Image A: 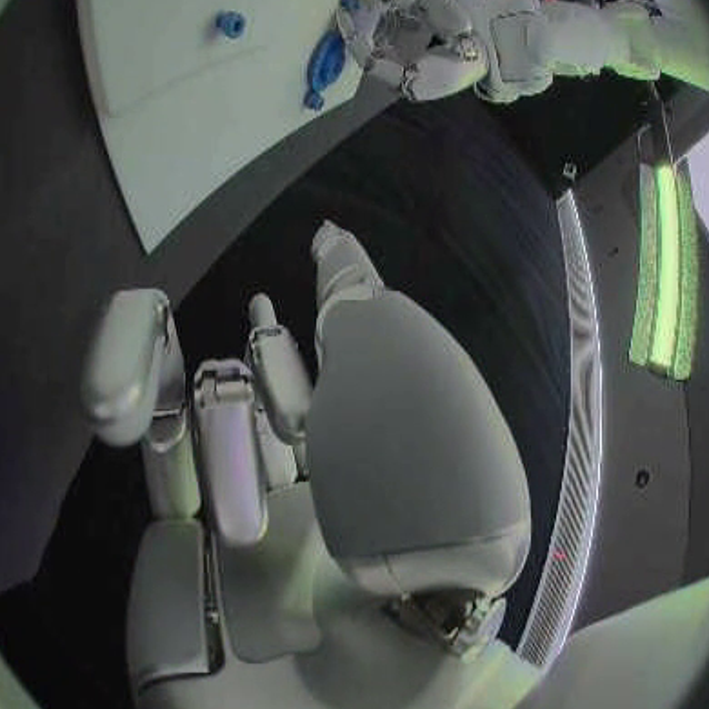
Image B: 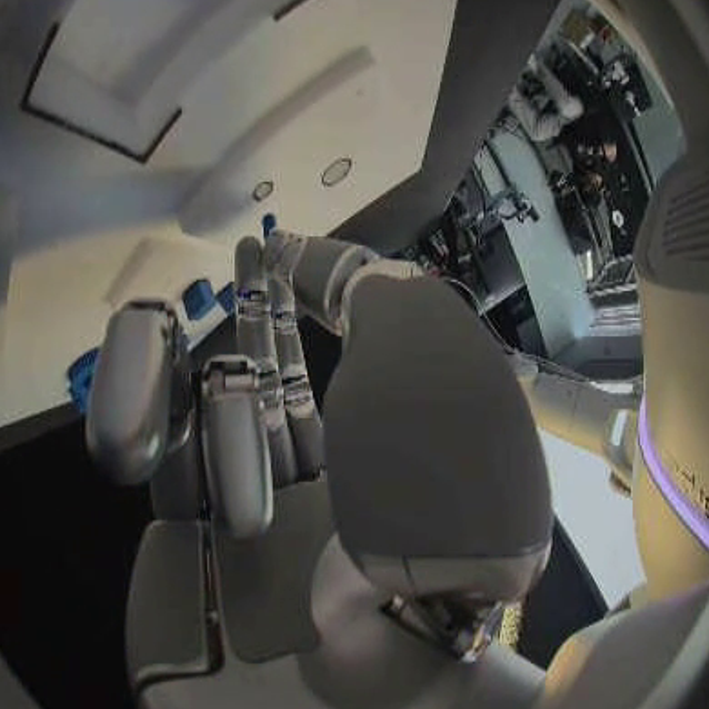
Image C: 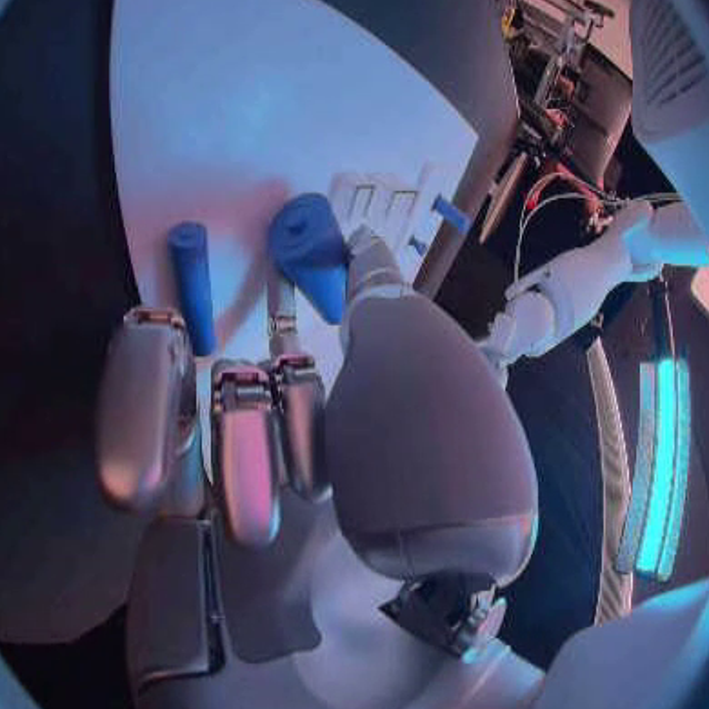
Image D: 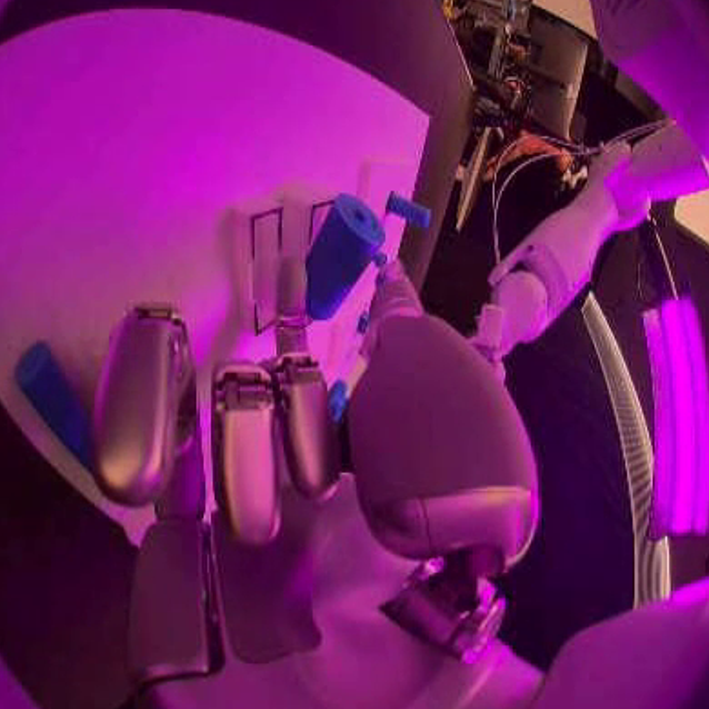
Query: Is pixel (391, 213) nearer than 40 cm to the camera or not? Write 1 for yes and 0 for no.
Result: 1
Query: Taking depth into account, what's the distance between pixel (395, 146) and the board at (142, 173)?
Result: ~21.2 cm
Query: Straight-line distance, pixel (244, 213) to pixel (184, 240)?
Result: ~2.7 cm
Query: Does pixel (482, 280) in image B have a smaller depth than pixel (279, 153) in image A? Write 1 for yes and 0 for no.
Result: 0
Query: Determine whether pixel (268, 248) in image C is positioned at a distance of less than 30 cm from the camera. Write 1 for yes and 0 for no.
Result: 1
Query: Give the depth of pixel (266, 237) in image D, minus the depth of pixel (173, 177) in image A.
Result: -3.7 cm
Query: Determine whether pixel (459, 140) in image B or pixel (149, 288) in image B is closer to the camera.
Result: pixel (149, 288) in image B
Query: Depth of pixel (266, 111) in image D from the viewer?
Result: ~8.2 cm
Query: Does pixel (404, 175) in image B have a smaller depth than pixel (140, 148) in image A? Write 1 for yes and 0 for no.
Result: 0
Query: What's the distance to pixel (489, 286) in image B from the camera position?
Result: ~132.3 cm
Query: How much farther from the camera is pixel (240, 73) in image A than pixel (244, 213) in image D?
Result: 3.9 cm
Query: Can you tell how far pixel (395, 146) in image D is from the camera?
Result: ~19.7 cm
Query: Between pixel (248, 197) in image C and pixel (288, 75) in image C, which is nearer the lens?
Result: pixel (288, 75) in image C
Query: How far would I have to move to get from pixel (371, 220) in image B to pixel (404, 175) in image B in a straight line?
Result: ~8.0 cm
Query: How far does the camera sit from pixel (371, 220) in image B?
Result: ~29.2 cm
